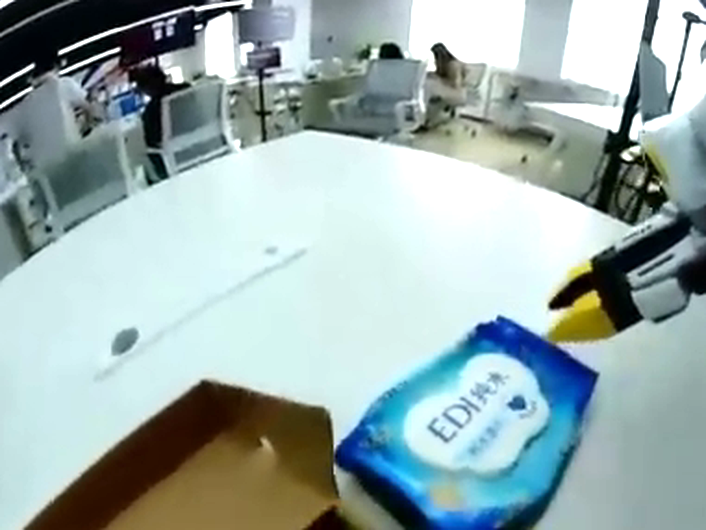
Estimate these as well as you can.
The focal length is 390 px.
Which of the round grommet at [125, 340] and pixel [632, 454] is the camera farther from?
round grommet at [125, 340]
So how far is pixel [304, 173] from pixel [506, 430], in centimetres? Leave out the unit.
65.6
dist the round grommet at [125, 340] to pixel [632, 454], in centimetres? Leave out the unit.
51.2
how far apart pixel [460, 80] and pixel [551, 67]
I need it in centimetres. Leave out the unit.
99.5
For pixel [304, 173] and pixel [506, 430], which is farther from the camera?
pixel [304, 173]
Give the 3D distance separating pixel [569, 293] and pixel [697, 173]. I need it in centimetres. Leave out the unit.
13.5
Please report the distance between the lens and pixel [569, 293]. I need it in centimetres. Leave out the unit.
25.4
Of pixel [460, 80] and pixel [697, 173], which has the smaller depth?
pixel [697, 173]
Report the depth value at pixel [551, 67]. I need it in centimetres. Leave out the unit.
347.3
